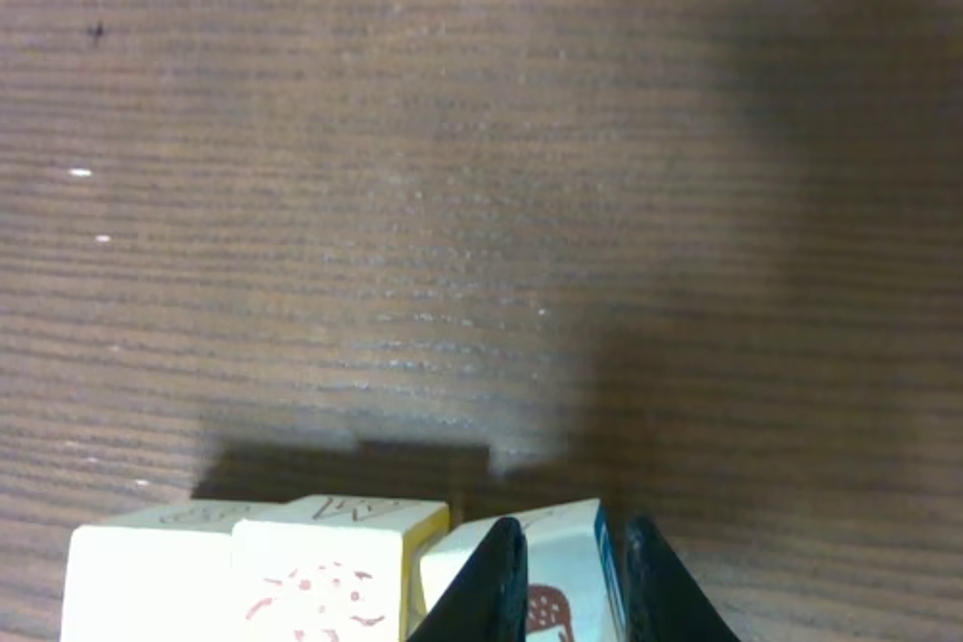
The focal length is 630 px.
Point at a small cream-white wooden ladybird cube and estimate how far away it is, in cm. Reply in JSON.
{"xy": [330, 547], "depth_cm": 10.4}
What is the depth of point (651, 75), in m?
0.138
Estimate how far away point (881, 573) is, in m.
0.124
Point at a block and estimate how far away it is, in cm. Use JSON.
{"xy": [148, 573], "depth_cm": 10.8}
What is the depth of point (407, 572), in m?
0.106
